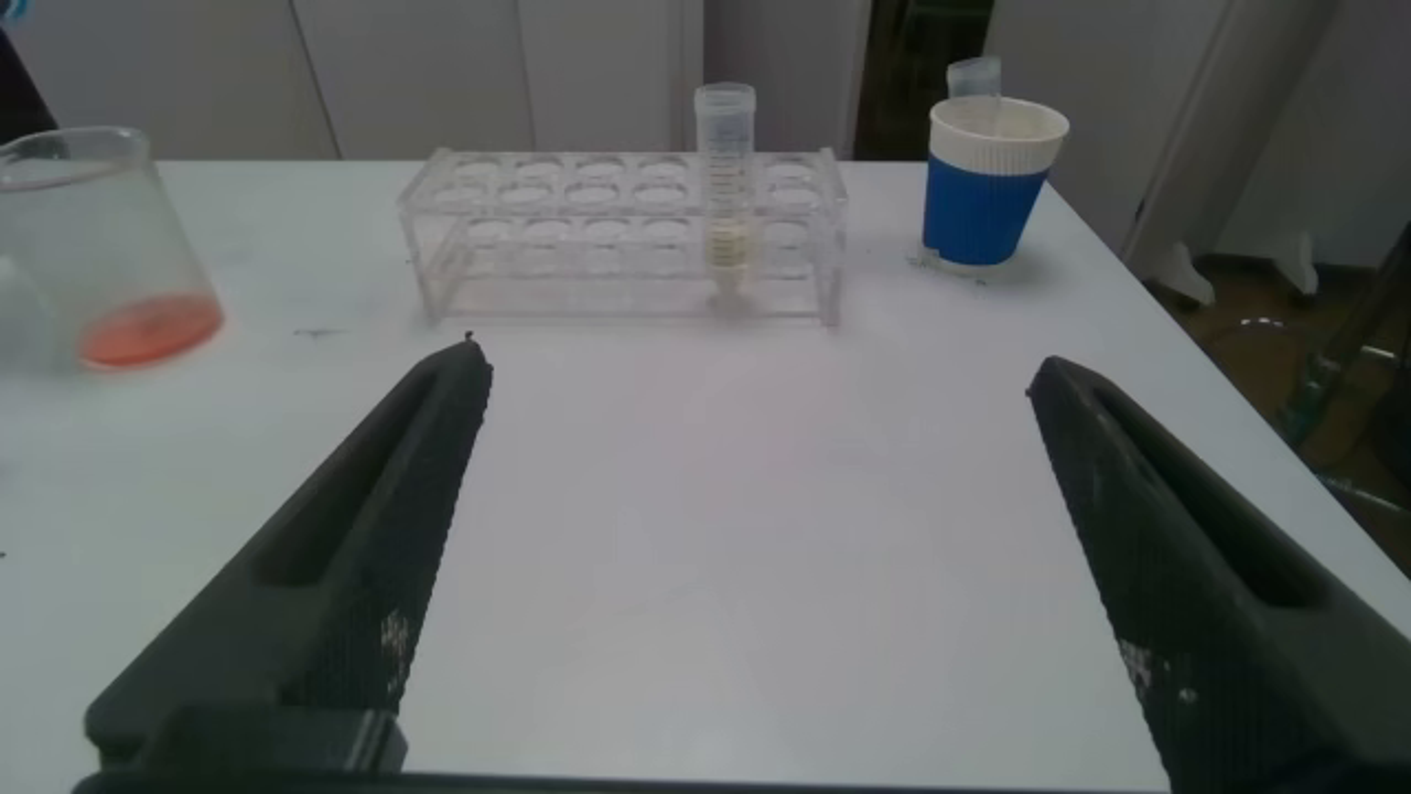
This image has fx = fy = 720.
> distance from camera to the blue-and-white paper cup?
41.7 cm
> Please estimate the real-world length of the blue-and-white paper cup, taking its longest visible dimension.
10.1 cm
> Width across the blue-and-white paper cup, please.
6.2 cm
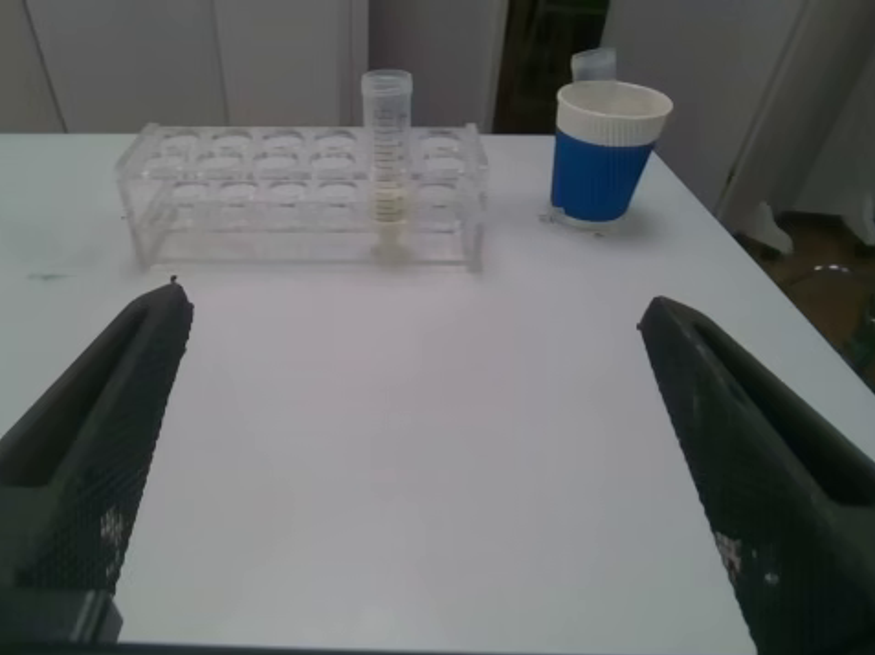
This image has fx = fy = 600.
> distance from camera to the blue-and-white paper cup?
43.4 cm
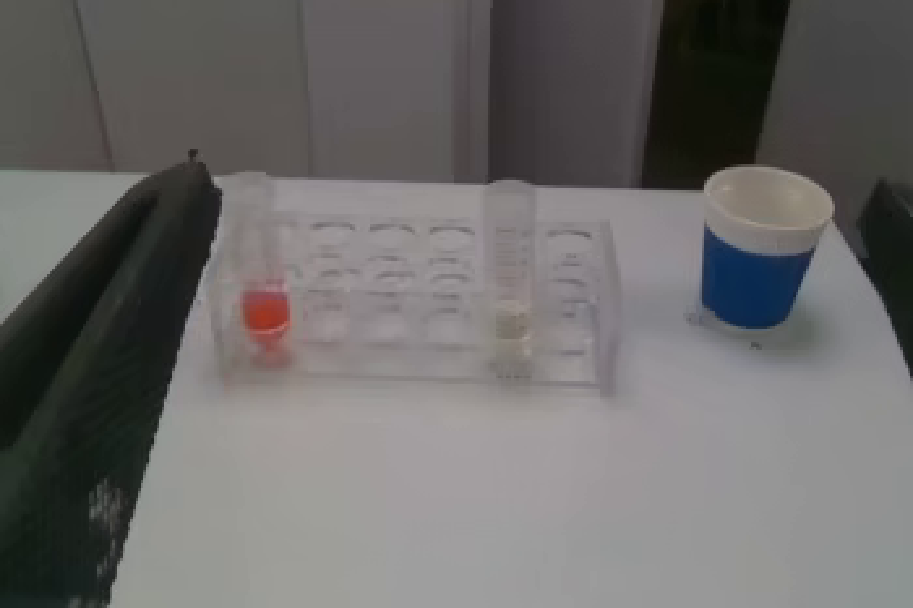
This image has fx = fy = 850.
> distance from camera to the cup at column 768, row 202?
54.5 cm
